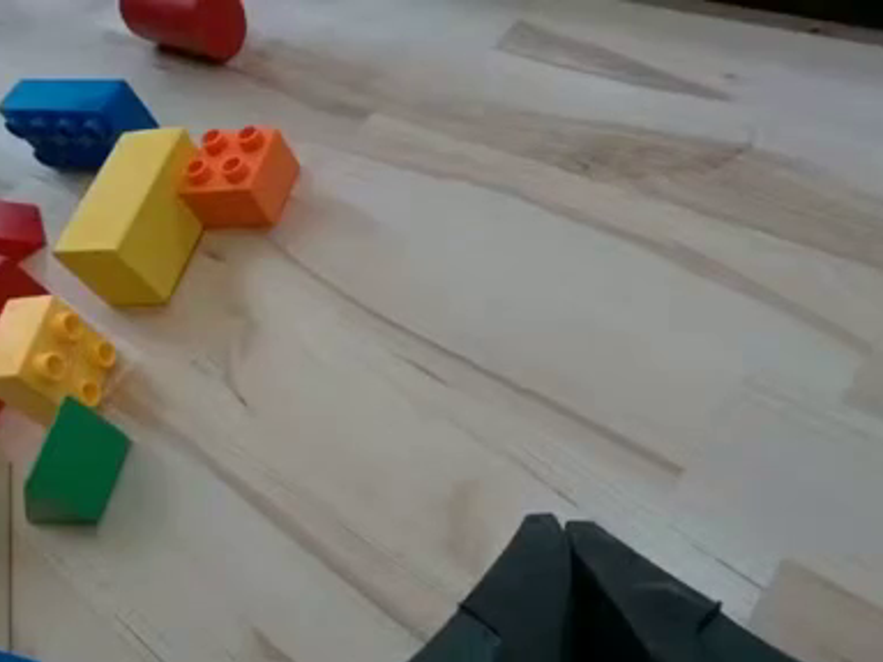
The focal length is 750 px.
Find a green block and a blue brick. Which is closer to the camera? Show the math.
Green block: at (81, 457), depth ≈ 22.8 cm
Blue brick: at (65, 116), depth ≈ 30.5 cm
Depths: 22.8 < 30.5
Closer: green block
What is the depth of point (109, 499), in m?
0.237
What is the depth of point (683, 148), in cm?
24.9
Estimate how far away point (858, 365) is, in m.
0.196
